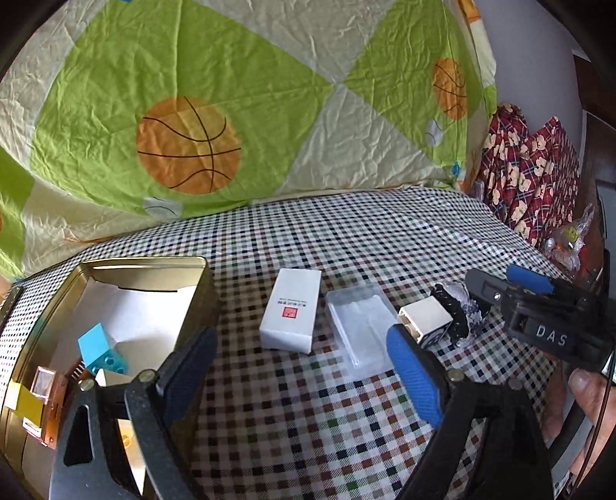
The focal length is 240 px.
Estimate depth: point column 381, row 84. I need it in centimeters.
I'd say 31.0 centimeters.
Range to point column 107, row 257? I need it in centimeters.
Close to 29.5 centimeters.
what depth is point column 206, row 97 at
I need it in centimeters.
I'd estimate 24.6 centimeters.
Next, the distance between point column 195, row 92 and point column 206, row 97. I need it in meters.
About 0.019 meters.
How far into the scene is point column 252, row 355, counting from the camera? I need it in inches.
7.0 inches.
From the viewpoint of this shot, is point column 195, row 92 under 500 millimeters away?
Yes.
